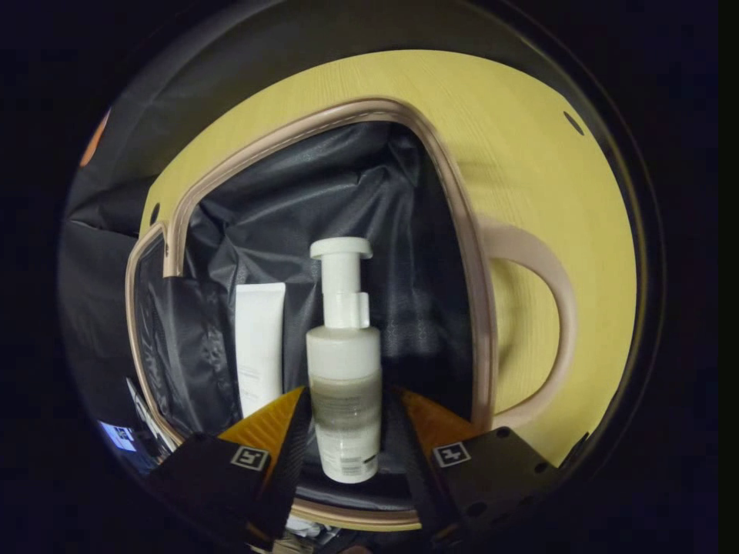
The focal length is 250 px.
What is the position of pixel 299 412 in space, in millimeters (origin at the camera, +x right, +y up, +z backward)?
(-31, -68, -94)

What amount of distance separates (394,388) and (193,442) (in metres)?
0.10

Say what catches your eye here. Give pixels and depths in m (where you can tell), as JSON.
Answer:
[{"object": "pump bottle", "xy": [344, 385], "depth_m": 0.101}, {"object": "table", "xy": [548, 191]}, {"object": "tube", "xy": [260, 346]}]

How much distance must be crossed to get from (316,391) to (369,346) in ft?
0.12

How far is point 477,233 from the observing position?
101mm

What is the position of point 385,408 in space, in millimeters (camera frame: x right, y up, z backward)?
(10, -77, -115)

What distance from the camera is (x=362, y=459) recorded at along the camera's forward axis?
0.10 meters

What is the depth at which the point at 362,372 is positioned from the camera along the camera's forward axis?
104mm

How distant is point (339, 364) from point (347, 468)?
0.241 feet

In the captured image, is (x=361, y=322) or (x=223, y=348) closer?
(x=361, y=322)

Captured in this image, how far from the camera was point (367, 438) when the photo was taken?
0.10m

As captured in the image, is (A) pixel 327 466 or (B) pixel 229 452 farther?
(A) pixel 327 466

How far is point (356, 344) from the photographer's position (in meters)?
0.10

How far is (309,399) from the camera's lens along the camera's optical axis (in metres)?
0.11

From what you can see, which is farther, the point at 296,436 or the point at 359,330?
the point at 359,330

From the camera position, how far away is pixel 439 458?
5.6 cm

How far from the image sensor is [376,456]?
4.14 inches
